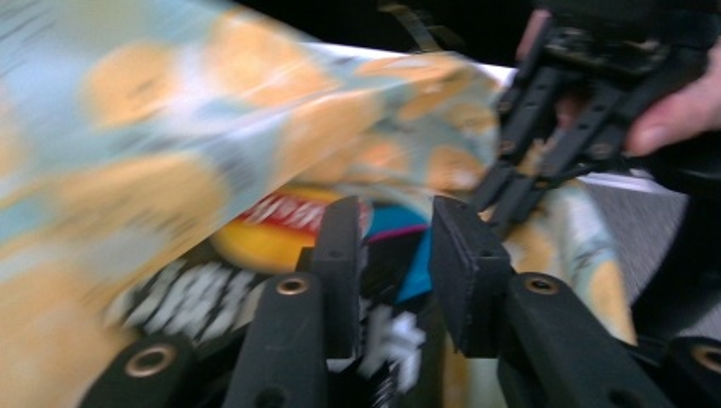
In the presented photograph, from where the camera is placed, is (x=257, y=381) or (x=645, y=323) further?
(x=645, y=323)

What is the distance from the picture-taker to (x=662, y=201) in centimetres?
107.2

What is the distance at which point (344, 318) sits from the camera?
76 millimetres

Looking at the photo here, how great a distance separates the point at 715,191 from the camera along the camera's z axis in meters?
0.233

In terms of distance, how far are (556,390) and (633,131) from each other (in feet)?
0.516

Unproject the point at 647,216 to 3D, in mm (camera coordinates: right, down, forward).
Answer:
(819, 35, 1047)

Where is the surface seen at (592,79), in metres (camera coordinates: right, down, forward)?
(0.109, -0.059, 0.172)

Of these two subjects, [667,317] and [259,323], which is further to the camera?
[667,317]

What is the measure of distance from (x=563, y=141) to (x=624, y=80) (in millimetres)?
35

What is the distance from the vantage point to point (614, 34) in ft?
0.506

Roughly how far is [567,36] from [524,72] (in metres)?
0.023

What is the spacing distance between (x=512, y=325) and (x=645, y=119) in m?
0.147

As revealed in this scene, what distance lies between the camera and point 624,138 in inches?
6.41

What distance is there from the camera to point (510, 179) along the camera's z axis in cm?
18.4

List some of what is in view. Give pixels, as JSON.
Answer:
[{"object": "packet", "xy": [281, 230]}]

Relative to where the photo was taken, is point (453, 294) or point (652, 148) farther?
point (652, 148)

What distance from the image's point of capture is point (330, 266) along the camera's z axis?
7.6cm

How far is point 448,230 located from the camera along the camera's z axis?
0.291ft
